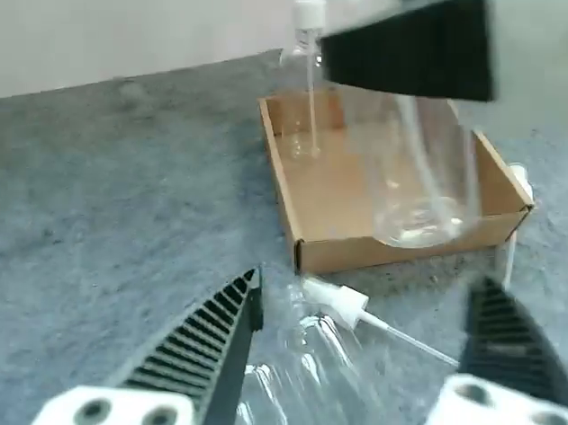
Which one is more distant from the lens: point x=359, y=167 or the cardboard box at pixel x=375, y=255?
1. point x=359, y=167 2. the cardboard box at pixel x=375, y=255
1
Can you tell if point x=498, y=273 is more than 20 inches away from the camera?
1. Yes 2. No
2
Measure point x=201, y=282 to the cardboard box at pixel x=375, y=255, straight line.
1. 8.8 inches 2. 17.0 inches 3. 4.5 inches
3
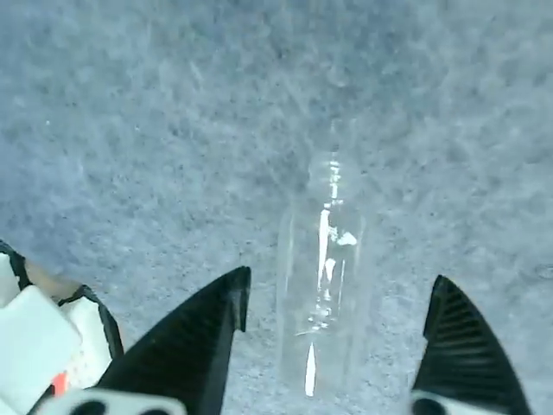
Which one is more distant from the lens: the capless bottle at pixel x=324, y=260 or point x=325, y=79?
1. the capless bottle at pixel x=324, y=260 2. point x=325, y=79
1
Can you tell if point x=271, y=338 is more than 20 inches away from the camera?
1. Yes 2. No
2
Measure point x=325, y=79 to the capless bottle at pixel x=324, y=260, straight line.
1. 2.2 inches 2. 3.3 inches 3. 1.4 inches
2
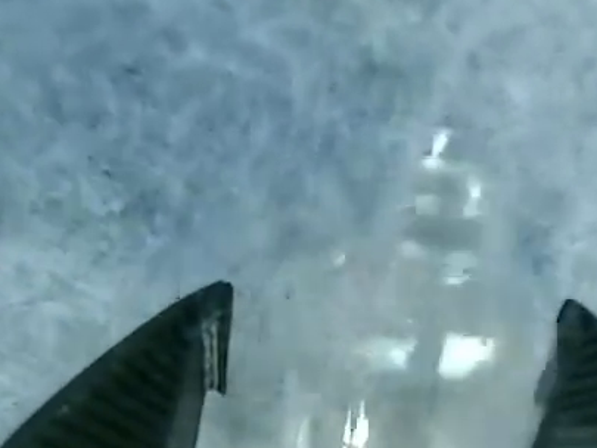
Can you tell if point x=440, y=184 is more than 2 inches away from the camera?
1. Yes 2. No
1
Measure point x=86, y=289 to point x=407, y=205, straight line.
1. 2.4 inches 2. 1.5 inches
1
